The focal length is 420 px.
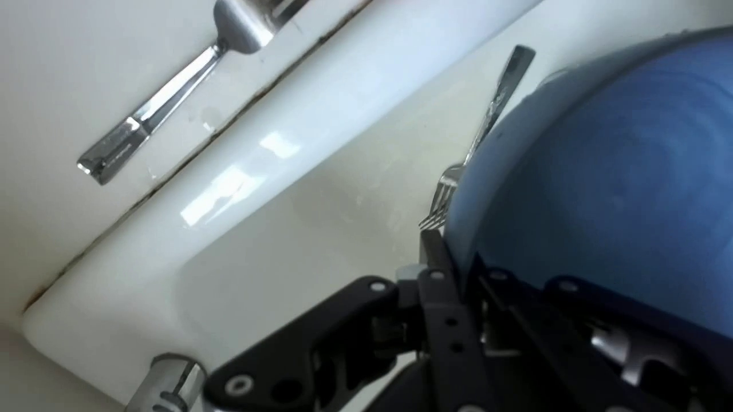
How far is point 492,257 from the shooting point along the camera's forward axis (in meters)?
0.18

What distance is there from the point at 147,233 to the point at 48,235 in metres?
0.08

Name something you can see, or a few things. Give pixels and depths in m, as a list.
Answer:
- sink (326,109): 0.206 m
- blue bowl (619,189): 0.174 m
- small fork (498,103): 0.383 m
- desk (74,74): 0.219 m

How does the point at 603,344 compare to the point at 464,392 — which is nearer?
the point at 464,392

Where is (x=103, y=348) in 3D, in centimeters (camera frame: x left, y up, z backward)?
(21.3, -11.2, -33.7)

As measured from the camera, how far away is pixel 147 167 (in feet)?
0.81

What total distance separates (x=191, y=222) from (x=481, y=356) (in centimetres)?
21.5

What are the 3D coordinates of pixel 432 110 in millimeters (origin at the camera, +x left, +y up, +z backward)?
(-58, 91, -390)

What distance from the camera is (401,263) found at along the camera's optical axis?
19.54 inches

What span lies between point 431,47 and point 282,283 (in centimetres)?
26.6

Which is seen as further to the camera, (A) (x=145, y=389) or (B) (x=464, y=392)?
(A) (x=145, y=389)

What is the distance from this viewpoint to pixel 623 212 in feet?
0.59

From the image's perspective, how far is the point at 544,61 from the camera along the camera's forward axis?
0.35m

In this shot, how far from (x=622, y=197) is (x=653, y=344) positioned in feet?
0.30

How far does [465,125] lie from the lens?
1.315 feet

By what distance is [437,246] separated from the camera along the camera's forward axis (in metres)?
0.15

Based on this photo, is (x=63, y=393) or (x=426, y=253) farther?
(x=63, y=393)

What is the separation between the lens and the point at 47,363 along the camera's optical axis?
348 mm
